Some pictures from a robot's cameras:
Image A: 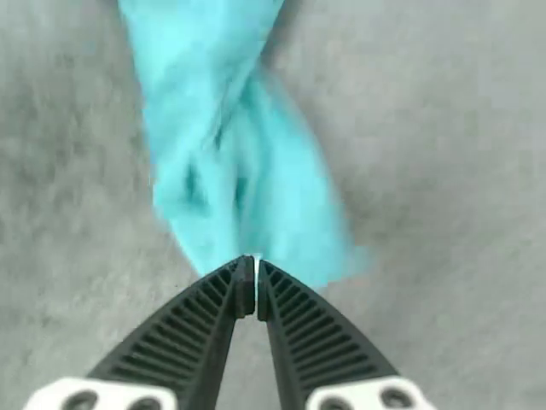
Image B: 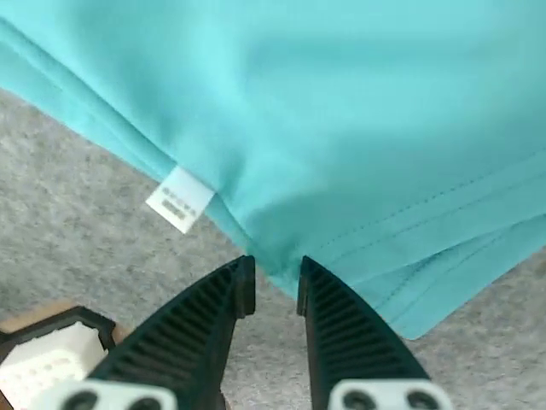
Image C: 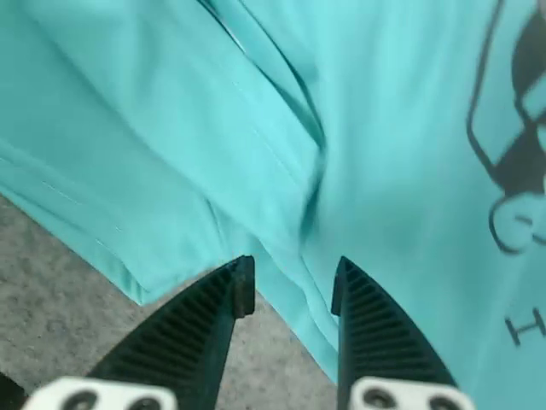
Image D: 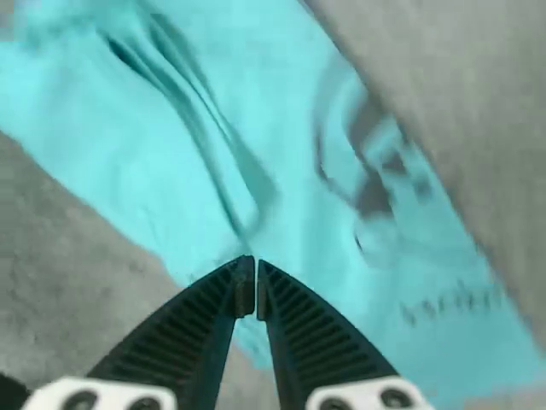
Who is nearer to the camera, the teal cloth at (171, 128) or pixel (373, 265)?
Going with the teal cloth at (171, 128).
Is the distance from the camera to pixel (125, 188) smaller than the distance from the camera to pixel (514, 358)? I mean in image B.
Yes.
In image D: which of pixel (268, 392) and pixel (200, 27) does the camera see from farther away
Pixel (268, 392) lies farther out.
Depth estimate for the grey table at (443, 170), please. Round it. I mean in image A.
Estimated at 12 in.
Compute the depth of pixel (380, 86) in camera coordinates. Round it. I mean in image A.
12 in, roughly.
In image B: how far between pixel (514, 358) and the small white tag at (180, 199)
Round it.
~6 in
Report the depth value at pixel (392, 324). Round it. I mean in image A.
Its depth is about 12 in.
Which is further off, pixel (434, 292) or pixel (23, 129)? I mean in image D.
The farther one is pixel (434, 292).
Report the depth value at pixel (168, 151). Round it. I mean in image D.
About 8 in.
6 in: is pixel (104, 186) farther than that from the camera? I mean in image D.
Yes.
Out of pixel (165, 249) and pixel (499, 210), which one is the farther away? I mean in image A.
I think pixel (499, 210).
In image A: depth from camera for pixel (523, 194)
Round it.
13 in or so.
